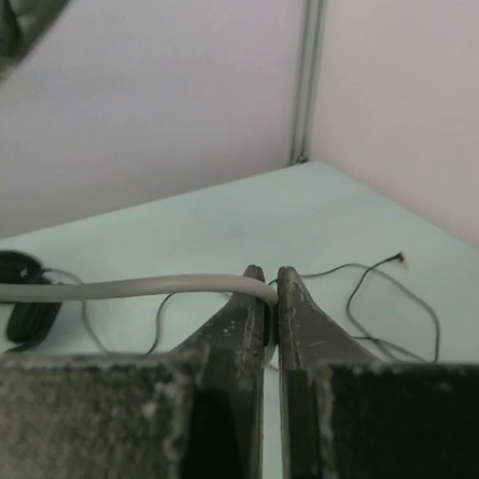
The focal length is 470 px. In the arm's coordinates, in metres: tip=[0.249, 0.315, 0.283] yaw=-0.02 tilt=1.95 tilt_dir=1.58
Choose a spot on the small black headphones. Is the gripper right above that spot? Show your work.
Small black headphones: pixel (5, 266)
Going straight down, the gripper lands: below the image
Gap right in the image ≈ -0.263 m
Gap up in the image ≈ 0.271 m
Image right, in the arm's axes = (cos(yaw), sin(yaw)) = (cos(-0.02), sin(-0.02)) = (1.000, -0.020)
Image up, in the arm's axes = (-sin(yaw), cos(yaw)) = (0.020, 1.000)
Move = gap right * image right + gap up * image up = -0.263 * (1.000, -0.020) + 0.271 * (0.020, 1.000) = (-0.258, 0.276) m
Goal = tip + move = (0.249, 0.315) + (-0.258, 0.276) = (-0.009, 0.591) m
Length of the move = sqrt((-0.258)^2 + 0.276^2) = 0.378 m
Lined up (within 0.02 m)? 0.378 >= 0.02, so no
